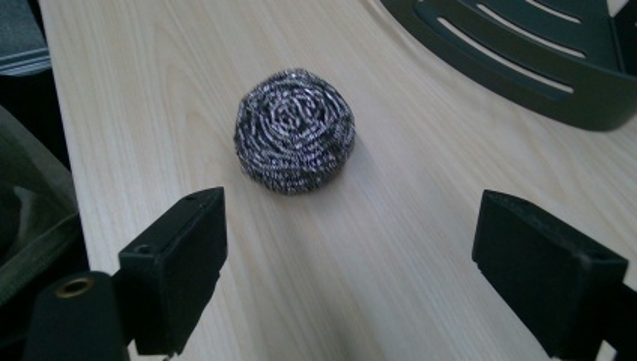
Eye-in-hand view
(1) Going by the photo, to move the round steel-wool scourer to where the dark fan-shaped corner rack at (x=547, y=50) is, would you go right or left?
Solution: right
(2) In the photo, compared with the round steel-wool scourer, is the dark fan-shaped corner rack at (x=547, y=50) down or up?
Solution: up
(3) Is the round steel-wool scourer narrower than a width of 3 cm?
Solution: Nope
